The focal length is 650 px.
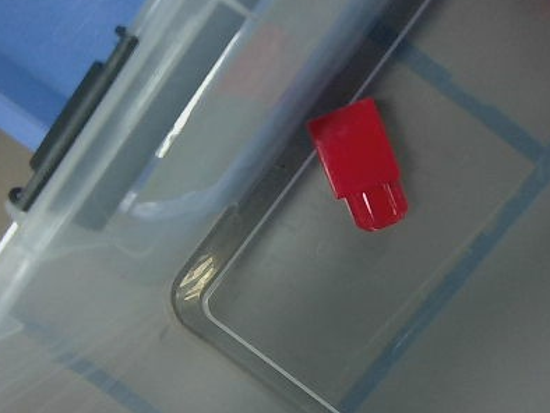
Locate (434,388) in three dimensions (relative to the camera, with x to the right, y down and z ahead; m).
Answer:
(0.082, 0.094, 0.326)

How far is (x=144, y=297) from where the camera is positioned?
34.3 centimetres

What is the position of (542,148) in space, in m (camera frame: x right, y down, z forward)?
(0.127, -0.028, 0.299)

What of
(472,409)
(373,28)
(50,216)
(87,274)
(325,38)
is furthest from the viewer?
(472,409)

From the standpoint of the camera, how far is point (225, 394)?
0.345 m

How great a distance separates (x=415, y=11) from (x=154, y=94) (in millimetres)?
184

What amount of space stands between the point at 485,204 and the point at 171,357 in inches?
7.12

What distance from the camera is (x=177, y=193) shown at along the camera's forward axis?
0.224 m

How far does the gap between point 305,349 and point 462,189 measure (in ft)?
0.376

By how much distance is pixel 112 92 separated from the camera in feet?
0.512

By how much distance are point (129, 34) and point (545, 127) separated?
0.213 m

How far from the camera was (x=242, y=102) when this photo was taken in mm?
210

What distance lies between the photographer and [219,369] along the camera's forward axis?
1.126 feet

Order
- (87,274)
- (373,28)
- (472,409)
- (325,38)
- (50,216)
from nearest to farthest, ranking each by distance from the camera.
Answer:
(50,216)
(87,274)
(325,38)
(373,28)
(472,409)

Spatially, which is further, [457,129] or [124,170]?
[457,129]

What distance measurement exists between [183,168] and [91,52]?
0.150 meters

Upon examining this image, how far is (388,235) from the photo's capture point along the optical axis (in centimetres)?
31.7

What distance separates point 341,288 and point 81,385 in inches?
6.00

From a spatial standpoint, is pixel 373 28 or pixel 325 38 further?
pixel 373 28

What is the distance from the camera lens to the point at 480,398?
0.323 meters

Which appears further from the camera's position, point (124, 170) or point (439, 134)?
point (439, 134)

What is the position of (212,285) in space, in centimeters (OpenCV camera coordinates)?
(-3.2, 4.1, 33.7)

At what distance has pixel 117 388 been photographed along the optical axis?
1.164ft
